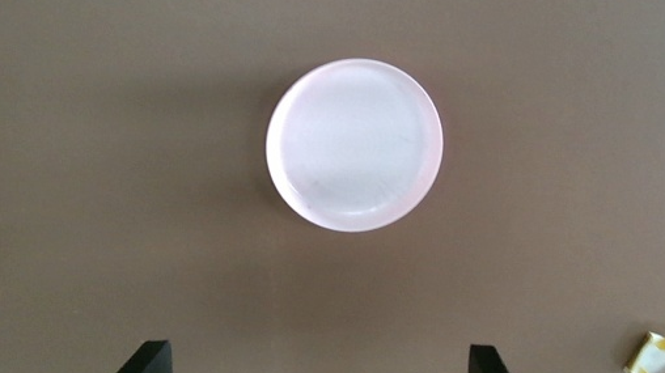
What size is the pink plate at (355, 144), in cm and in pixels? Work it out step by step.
Actual size ≈ 18.6 cm
Opposite edges: (266, 145), (443, 145)
Apparent size = 443 − 266 = 177 px
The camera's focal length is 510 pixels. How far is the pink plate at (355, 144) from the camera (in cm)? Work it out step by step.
Depth = focal length × actual size / apparent size = 510 × 18.6 / 177 = 53.6 cm
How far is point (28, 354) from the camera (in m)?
0.563
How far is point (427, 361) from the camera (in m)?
0.648
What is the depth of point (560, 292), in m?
0.646
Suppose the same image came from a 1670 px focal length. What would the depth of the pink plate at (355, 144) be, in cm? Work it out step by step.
Depth = focal length × actual size / apparent size = 1670 × 18.6 / 177 = 175.5 cm
